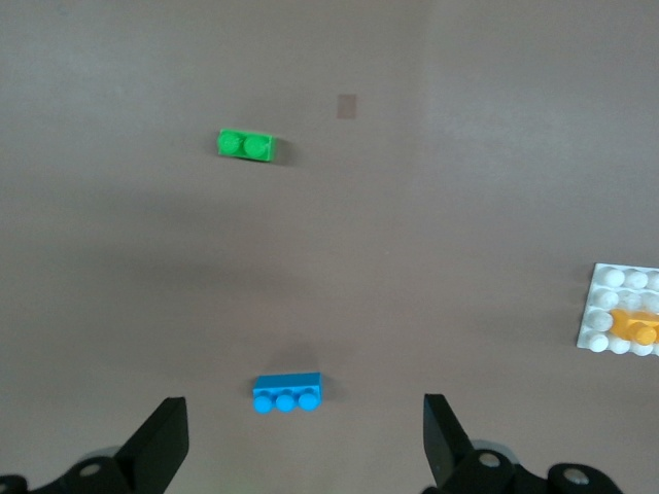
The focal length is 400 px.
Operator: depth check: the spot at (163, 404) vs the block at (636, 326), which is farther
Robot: block at (636, 326)
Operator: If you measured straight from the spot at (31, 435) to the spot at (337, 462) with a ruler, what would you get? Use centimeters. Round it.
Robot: 49
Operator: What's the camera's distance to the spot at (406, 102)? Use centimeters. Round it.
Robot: 51
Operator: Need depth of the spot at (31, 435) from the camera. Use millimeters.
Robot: 632
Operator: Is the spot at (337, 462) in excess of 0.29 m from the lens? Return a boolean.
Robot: True
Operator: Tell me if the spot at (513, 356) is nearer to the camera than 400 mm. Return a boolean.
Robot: False
